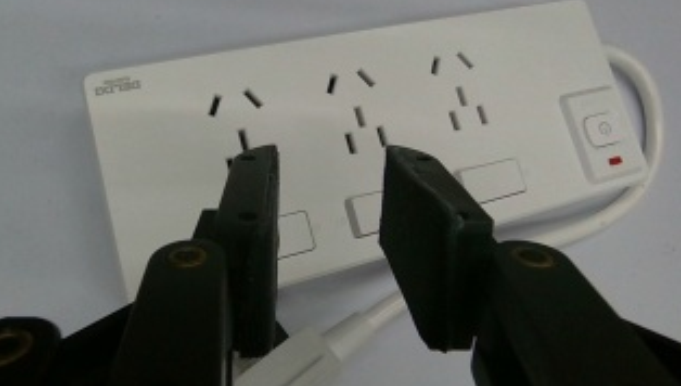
How far is the point at (614, 178) from me, looking through this camera?
about 202 mm
The point at (135, 31) — depth?
about 180 mm
Identify the one closer to the camera: the point at (113, 181) or the power strip at (361, 126).
the point at (113, 181)
